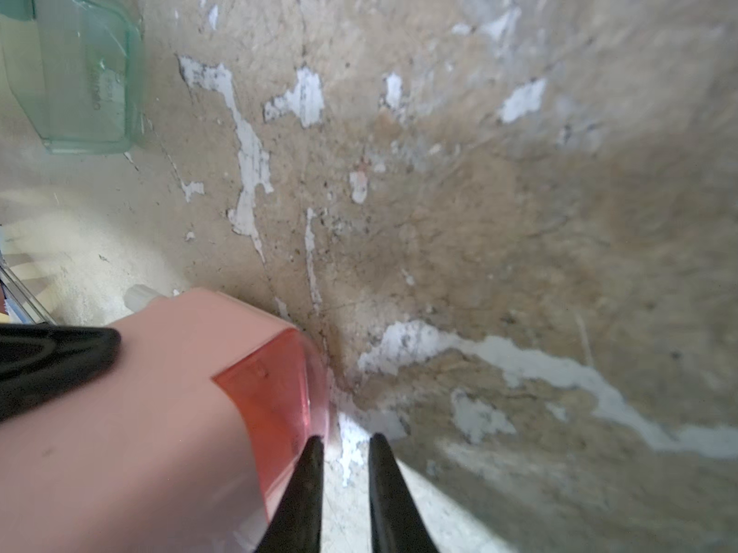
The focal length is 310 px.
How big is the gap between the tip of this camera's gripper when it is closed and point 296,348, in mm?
33

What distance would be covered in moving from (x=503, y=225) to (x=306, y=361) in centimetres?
6.9

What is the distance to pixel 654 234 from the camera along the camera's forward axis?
58 mm

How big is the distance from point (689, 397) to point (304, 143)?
0.325ft

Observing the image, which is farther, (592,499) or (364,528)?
(364,528)

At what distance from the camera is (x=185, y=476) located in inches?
2.47

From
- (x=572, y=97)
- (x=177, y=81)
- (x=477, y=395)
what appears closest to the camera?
(x=572, y=97)

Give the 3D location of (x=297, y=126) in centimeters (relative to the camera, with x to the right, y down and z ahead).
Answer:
(-2.1, -4.1, 8.9)

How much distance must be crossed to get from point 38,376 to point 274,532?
63 mm

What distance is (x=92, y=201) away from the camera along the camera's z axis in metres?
0.18

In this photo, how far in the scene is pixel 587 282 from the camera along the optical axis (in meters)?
0.07

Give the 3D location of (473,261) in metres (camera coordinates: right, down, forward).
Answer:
(0.024, -0.003, 0.074)

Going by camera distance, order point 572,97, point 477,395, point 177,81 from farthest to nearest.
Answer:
1. point 177,81
2. point 477,395
3. point 572,97

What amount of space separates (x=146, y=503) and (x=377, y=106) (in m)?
0.09

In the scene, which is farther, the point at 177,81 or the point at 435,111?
the point at 177,81

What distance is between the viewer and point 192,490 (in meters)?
0.06

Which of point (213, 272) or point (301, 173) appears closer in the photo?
point (301, 173)

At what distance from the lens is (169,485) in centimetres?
6.0

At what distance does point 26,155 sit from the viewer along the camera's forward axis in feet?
0.73

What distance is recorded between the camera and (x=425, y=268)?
0.08 meters

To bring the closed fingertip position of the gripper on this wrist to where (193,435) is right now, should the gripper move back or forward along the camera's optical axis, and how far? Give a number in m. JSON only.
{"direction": "back", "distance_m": 0.029}

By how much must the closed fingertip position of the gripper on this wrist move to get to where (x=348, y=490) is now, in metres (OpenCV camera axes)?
(-0.001, 0.026, 0.024)

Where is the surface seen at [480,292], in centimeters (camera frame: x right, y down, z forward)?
(2.5, 0.4, 7.5)

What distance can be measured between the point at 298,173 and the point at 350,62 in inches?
1.21

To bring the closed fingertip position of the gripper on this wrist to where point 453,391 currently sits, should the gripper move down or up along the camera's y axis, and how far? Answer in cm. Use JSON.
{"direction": "up", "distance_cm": 2.2}

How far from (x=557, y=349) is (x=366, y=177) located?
57 mm

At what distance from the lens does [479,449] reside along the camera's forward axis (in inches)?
3.38
